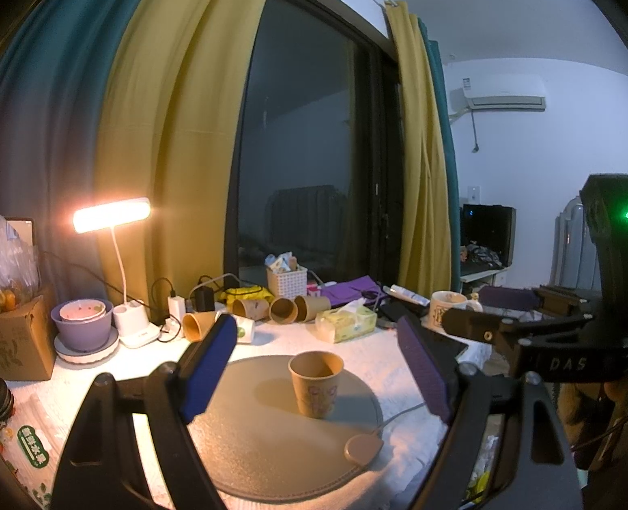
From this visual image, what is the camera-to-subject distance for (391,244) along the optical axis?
1255mm

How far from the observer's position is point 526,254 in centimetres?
146.1

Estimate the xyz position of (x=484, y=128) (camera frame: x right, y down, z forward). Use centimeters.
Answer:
(152.8, -113.9, 162.4)

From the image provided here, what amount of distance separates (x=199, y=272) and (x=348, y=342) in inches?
16.41

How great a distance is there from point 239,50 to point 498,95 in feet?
7.322

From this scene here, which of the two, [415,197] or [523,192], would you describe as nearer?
[415,197]

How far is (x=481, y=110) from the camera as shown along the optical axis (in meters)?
1.601

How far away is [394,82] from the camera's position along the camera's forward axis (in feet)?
4.092

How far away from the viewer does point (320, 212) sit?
1.073 meters

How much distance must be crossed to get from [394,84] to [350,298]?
1.381 m

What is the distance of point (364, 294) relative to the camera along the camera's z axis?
0.749 metres

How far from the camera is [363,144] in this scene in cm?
124.9

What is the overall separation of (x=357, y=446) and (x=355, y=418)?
6.3 cm

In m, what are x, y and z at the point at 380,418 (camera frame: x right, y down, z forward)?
(0.095, 0.235, 0.291)

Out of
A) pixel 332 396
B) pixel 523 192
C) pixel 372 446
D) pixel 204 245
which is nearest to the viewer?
pixel 372 446

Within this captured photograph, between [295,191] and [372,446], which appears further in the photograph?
[295,191]

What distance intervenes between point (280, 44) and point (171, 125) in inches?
24.77

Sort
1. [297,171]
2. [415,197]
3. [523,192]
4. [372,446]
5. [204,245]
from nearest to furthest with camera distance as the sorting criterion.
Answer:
1. [372,446]
2. [204,245]
3. [297,171]
4. [415,197]
5. [523,192]

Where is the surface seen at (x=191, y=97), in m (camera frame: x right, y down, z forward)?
(-0.300, -0.384, 0.462)

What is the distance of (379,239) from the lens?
1277mm

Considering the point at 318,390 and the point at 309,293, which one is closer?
the point at 318,390

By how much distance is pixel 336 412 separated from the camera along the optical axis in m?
0.308

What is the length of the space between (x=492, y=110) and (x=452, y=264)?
167.5cm
